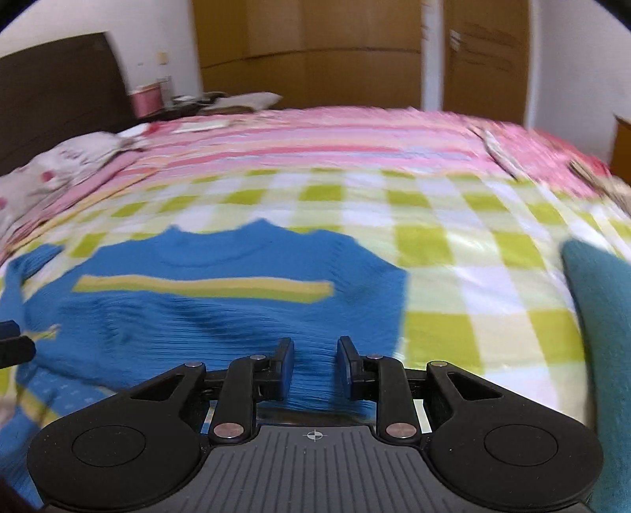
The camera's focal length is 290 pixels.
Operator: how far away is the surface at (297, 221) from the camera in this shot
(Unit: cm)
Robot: 32.5cm
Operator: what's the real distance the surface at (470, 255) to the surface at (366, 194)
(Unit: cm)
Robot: 16.5cm
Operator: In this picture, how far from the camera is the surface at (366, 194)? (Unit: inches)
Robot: 14.8in
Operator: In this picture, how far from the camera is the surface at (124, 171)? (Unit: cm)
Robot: 68.8cm
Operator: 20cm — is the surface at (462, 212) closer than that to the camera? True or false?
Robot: false
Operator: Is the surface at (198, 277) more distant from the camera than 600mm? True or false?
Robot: false
